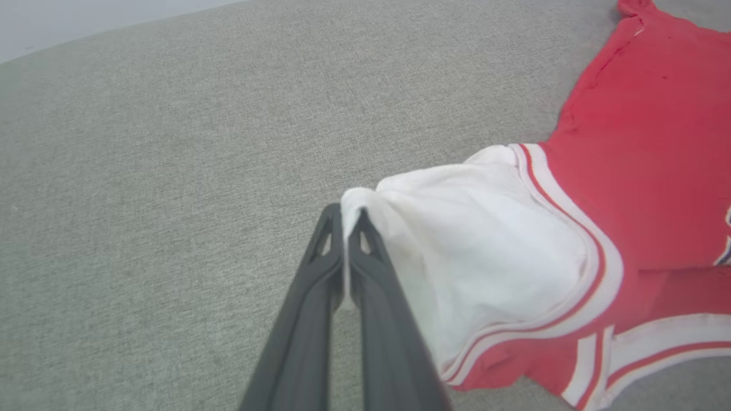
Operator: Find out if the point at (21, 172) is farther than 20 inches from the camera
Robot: no
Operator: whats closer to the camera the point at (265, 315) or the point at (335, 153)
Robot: the point at (265, 315)
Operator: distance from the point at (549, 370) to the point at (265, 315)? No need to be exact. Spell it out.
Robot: six inches
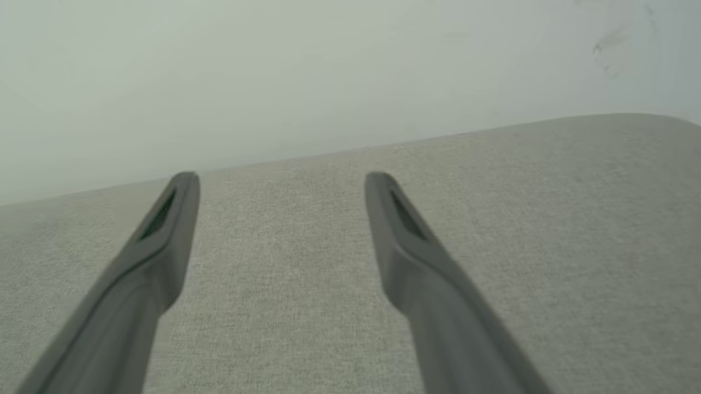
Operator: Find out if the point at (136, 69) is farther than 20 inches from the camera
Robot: yes
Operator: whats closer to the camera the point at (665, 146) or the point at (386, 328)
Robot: the point at (386, 328)
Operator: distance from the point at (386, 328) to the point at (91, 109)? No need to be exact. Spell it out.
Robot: twenty-five inches
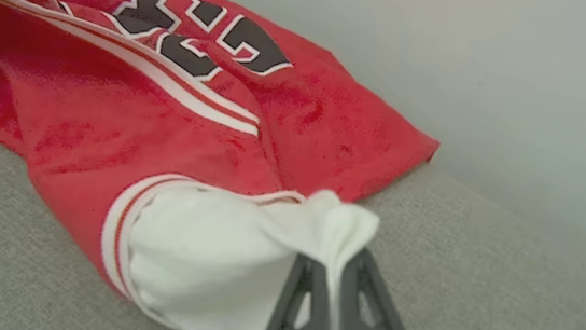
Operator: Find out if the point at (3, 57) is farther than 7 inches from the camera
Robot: yes
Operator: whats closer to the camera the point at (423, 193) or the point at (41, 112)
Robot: the point at (41, 112)
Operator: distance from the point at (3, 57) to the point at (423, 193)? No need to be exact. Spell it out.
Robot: nine inches
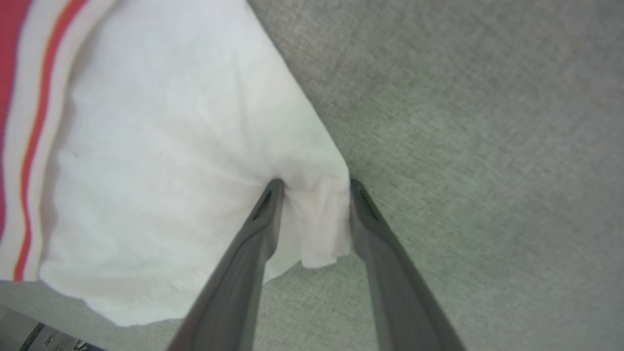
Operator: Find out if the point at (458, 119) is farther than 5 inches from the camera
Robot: no
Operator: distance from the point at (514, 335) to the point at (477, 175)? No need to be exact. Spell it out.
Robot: four inches
